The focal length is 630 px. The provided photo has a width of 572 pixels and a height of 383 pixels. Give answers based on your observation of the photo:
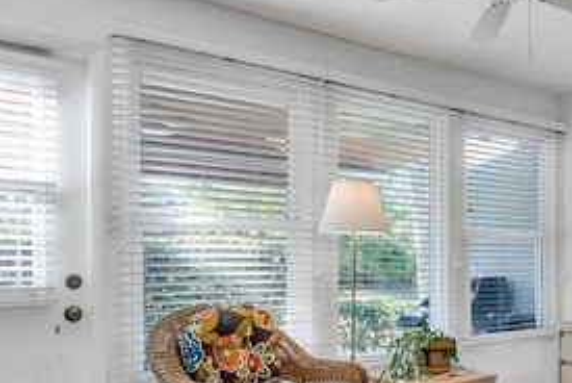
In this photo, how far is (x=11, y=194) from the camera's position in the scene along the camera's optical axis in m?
2.94

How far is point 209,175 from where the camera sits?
331 cm

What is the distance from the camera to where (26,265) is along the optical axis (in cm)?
296

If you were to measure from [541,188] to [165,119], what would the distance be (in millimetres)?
2825

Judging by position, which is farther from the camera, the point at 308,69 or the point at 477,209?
the point at 477,209

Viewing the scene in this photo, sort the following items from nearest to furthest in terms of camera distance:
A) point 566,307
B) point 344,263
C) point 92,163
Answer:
point 92,163 → point 344,263 → point 566,307

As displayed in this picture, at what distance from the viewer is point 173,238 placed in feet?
10.6

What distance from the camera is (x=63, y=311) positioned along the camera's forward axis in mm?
3008

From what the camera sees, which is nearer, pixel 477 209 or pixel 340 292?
pixel 340 292

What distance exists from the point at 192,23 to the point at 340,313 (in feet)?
5.56

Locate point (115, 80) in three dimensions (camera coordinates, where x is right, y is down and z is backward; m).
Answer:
(-0.72, -0.48, -3.12)

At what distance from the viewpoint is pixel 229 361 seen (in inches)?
112

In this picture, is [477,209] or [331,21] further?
[477,209]

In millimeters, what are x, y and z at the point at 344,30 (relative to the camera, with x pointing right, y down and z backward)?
(351, -896, -3620)

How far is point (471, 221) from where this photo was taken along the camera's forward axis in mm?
4187

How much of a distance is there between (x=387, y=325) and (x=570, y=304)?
165cm

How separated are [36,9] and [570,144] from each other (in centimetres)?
354

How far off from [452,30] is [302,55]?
847 mm

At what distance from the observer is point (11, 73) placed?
9.91 ft

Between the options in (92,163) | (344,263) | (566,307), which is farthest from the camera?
(566,307)

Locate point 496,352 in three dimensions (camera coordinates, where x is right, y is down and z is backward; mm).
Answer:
(1457, 1124, -4094)

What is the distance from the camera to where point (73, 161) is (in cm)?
308

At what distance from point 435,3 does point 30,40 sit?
1822 millimetres
